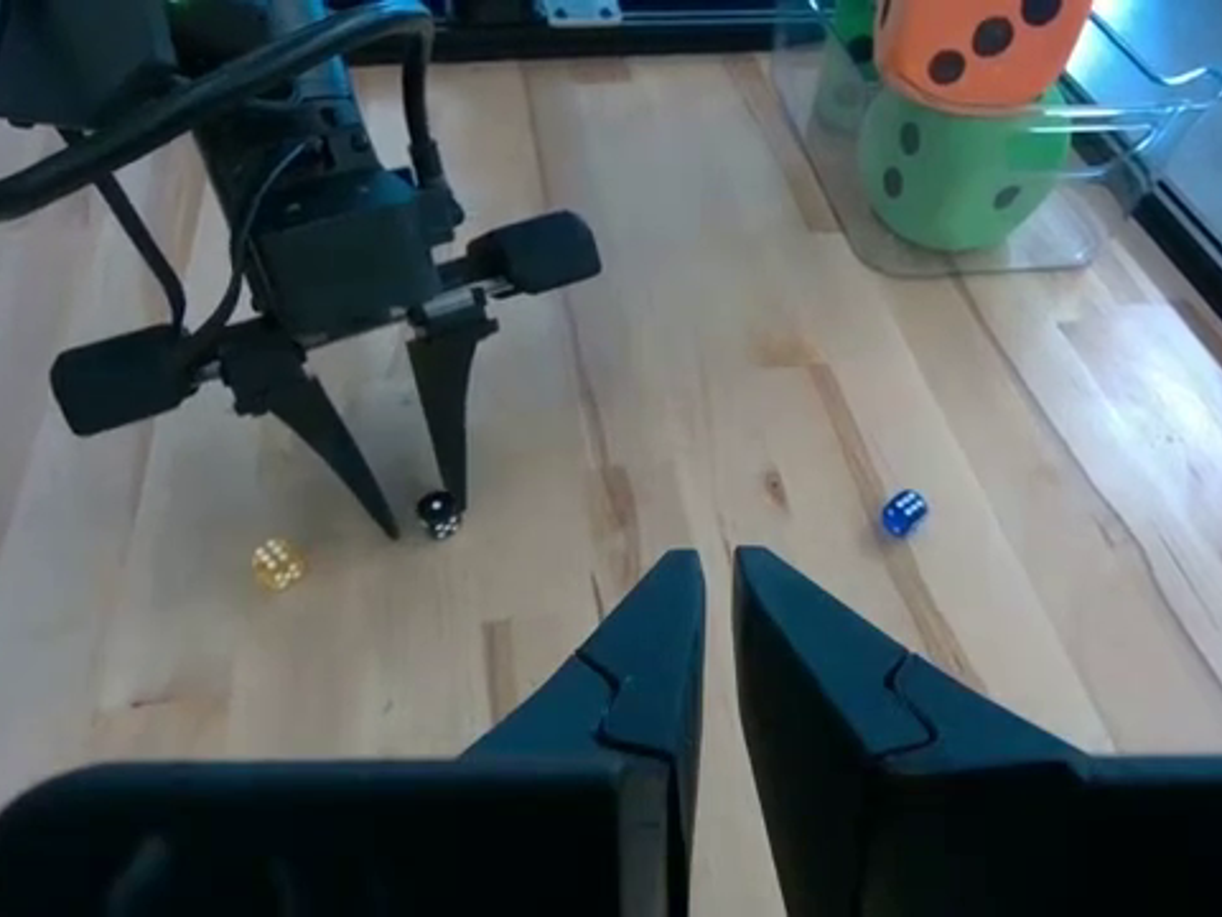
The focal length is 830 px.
To get to the green die at (x=961, y=169), does the tiny yellow die at (x=278, y=561) need to travel up or down in the frame? Answer in JSON. -> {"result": "up"}
To be placed on the tiny yellow die at (x=278, y=561), does the orange-red die at (x=968, y=52) have to go down or up in the frame? Answer in JSON. -> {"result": "down"}
Taking the tiny yellow die at (x=278, y=561) as the fixed target, in which direction, right or left, must the orange-red die at (x=968, y=52) travel within the frame? Answer in JSON. -> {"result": "left"}
